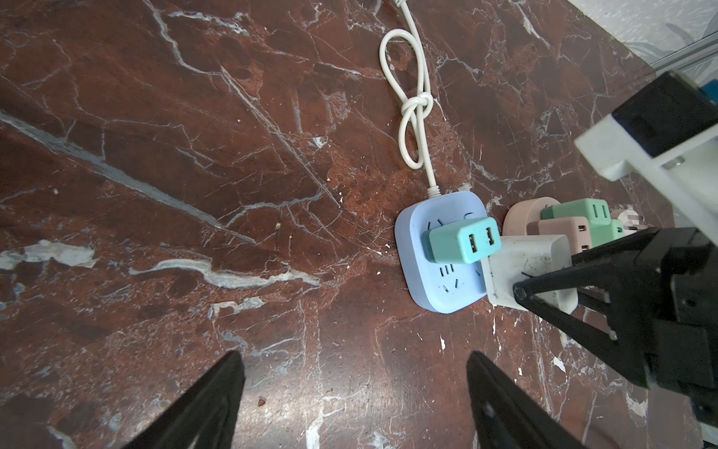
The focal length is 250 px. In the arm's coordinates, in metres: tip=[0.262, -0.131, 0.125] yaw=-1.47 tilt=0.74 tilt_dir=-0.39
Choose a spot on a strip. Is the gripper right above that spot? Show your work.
Strip: at (447, 299)
Spot straight below the gripper: (295, 317)
Offset right in the picture: about 0.127 m
Offset up in the picture: about 0.010 m
Picture right, in the arm's axes = (cos(yaw), sin(yaw)) = (cos(-1.47), sin(-1.47)) = (0.101, -0.995)
Picture up, in the arm's axes = (-sin(yaw), cos(yaw)) = (0.995, 0.101)
Move = offset right * picture right + offset up * picture up = 0.127 * (0.101, -0.995) + 0.010 * (0.995, 0.101) = (0.023, -0.125) m
Target = tip + move = (0.262, -0.131) + (0.023, -0.125) = (0.285, -0.256) m
Distance to move = sqrt(0.023^2 + (-0.125)^2) = 0.127 m
Lined up (within 0.02 m)? 0.127 >= 0.02, so no
